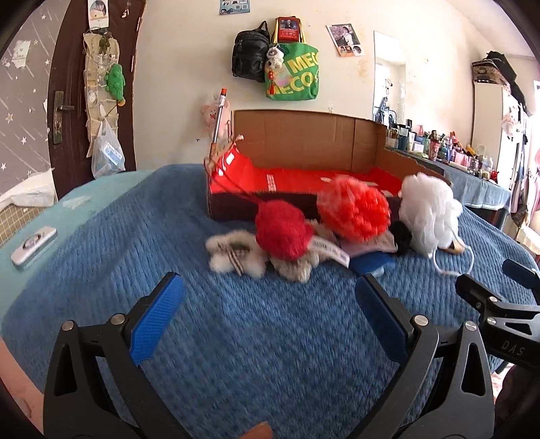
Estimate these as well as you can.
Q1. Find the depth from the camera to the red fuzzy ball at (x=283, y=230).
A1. 15.1 cm

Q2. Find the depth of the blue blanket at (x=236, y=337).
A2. 10.6 cm

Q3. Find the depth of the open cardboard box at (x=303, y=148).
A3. 45.0 cm

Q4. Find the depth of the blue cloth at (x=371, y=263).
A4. 15.8 cm

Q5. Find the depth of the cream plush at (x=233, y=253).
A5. 16.3 cm

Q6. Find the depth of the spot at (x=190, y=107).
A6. 117.1 cm

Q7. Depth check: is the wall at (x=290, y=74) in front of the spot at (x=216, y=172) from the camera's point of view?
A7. No

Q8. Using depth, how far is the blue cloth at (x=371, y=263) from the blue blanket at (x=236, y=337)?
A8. 12.2 cm

